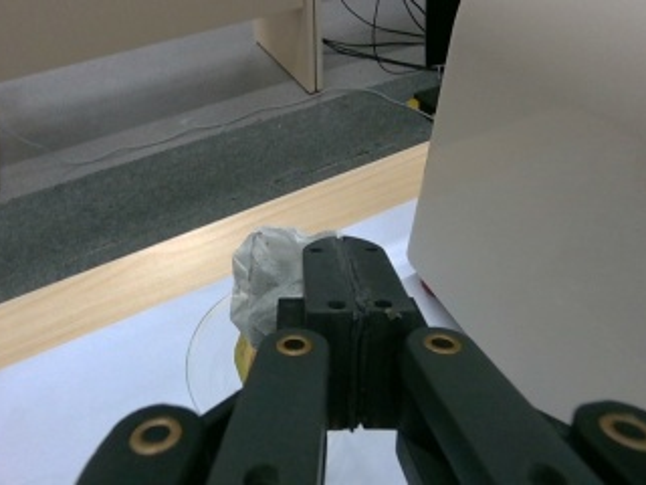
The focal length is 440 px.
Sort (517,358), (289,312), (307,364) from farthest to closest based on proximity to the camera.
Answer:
(517,358), (289,312), (307,364)

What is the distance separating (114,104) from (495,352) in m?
1.787

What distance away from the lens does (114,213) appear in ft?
4.119

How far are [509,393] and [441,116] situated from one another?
0.161m

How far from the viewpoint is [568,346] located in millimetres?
180

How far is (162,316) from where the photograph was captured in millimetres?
286

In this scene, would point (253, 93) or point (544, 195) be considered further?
point (253, 93)

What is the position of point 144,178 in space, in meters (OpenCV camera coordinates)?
(-0.566, -0.201, 1.354)

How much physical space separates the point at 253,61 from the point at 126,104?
56.3cm

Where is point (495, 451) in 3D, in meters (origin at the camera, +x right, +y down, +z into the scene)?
(0.020, 0.024, 0.051)

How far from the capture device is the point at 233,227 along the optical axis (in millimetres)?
361

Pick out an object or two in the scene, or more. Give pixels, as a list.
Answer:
- wrapped candy (267, 277)

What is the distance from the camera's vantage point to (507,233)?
18.9cm

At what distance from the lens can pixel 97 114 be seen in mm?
1609

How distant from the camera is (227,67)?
1.839 metres

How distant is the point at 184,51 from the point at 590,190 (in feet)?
6.917

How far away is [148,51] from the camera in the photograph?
1.945 m
